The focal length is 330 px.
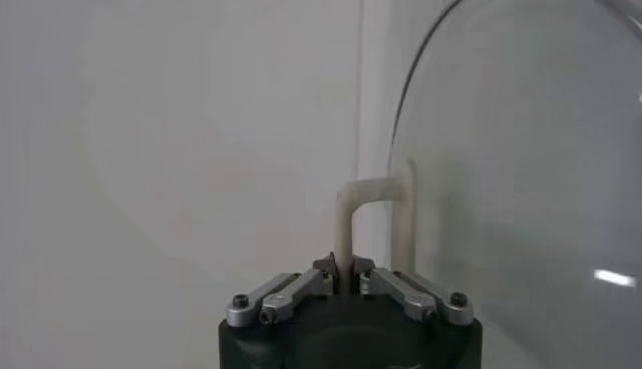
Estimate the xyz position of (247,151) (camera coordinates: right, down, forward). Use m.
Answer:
(-0.118, -0.061, 0.528)

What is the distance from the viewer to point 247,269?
54.1 cm

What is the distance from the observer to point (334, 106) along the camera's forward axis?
1.764ft

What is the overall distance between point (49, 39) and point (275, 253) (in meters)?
0.46

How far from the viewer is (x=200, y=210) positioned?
525mm

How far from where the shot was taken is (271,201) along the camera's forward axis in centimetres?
53.8

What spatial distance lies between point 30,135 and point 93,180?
10.5cm

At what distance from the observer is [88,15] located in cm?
48.6

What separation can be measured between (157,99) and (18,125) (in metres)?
0.20

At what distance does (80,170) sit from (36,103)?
0.11m

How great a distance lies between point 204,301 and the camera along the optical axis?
53.6 centimetres

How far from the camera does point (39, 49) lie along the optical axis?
0.48 metres

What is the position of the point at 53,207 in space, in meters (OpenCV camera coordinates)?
(-0.400, 0.026, 0.490)

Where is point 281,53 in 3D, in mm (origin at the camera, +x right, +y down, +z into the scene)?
(-63, -217, 526)

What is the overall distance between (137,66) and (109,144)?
0.413ft

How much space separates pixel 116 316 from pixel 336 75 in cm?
51.7

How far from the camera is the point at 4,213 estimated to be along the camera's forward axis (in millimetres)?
480

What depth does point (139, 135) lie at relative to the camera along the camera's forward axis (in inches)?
19.83
